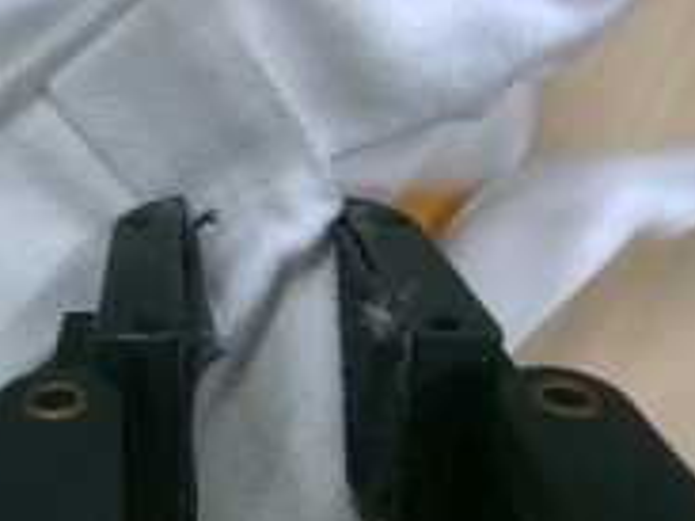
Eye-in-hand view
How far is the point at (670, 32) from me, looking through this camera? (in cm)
The point at (670, 32) sits about 20.2 cm away.
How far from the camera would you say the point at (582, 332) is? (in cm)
The point at (582, 332) sits about 15.8 cm away.
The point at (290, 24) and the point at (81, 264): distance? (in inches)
I get 1.7 in.
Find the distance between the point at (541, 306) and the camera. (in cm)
Roughly 15.2 cm from the viewpoint.
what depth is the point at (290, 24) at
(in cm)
It's roughly 10.8 cm from the lens.
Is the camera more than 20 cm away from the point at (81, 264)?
No.
